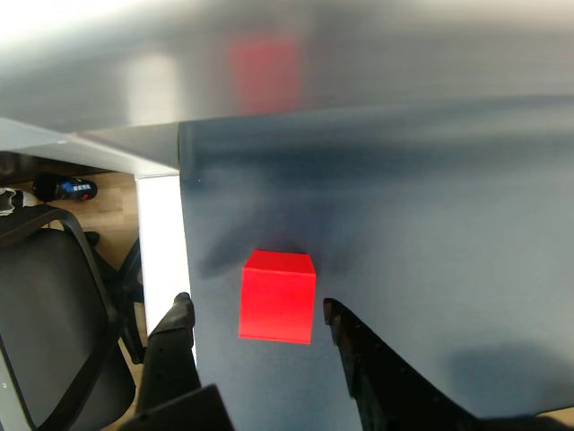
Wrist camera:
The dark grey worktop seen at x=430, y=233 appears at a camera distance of six inches.
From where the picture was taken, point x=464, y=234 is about six inches away.
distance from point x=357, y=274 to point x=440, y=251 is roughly two inches
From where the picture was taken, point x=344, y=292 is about six inches away.
